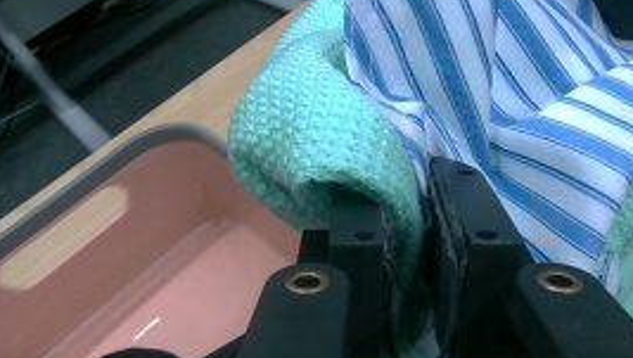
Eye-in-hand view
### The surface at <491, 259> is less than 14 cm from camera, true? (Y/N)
Y

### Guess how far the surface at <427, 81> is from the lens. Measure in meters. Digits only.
0.107

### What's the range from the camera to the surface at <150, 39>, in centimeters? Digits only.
191.0

